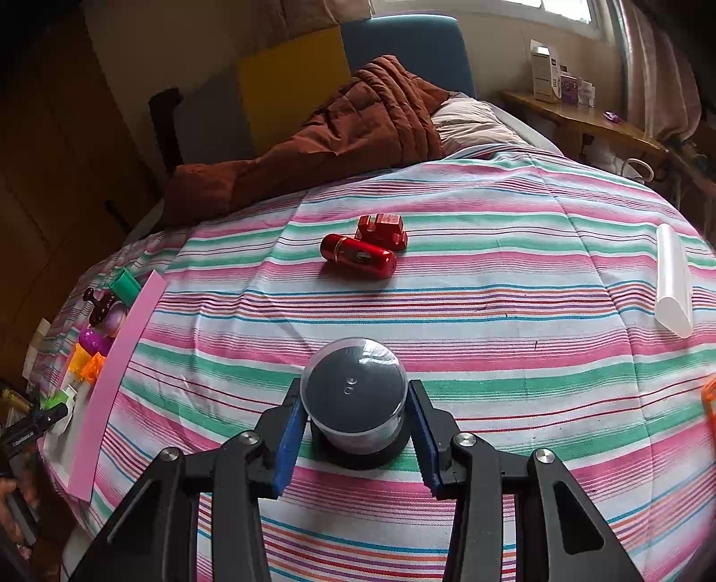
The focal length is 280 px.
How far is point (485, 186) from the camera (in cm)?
27.5
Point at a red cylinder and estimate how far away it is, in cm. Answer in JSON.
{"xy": [358, 256], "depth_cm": 22.5}
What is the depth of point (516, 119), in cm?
49.2
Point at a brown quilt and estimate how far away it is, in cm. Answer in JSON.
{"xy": [340, 134], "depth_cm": 35.9}
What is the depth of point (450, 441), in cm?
7.6
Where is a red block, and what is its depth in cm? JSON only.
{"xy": [382, 230], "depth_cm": 23.4}
